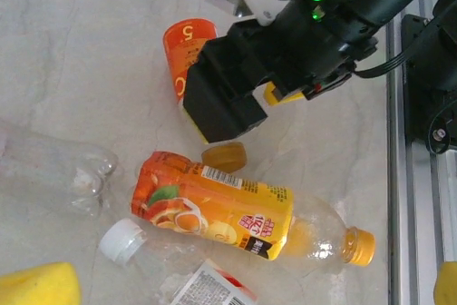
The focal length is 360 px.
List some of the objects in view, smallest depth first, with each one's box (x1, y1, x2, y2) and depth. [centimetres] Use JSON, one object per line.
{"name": "orange juice bottle", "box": [131, 152, 375, 266], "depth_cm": 27.2}
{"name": "brown bottle cap", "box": [350, 230, 375, 267], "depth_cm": 29.6}

